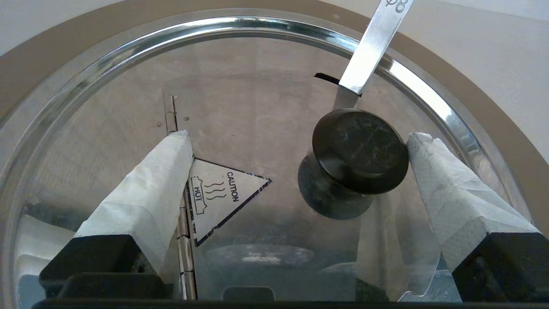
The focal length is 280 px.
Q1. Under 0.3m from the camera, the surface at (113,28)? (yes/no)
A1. Yes

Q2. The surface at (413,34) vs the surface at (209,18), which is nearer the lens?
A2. The surface at (209,18)

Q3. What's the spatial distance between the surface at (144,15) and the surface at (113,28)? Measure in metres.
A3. Approx. 0.022m

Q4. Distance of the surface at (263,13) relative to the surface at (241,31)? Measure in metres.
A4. Approx. 0.021m

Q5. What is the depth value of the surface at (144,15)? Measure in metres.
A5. Approx. 0.179m

